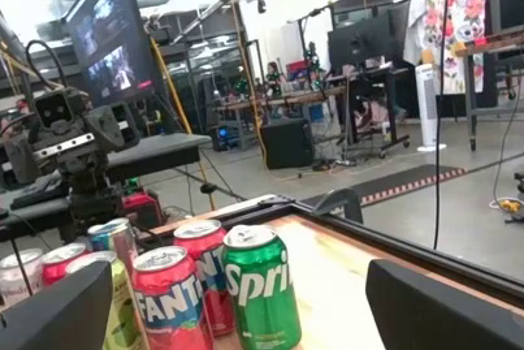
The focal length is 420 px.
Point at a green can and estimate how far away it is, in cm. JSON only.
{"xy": [255, 254], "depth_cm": 38.5}
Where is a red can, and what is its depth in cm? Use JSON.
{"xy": [165, 280], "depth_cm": 38.3}
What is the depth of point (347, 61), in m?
5.018
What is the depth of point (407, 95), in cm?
500.3
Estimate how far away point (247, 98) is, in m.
5.631
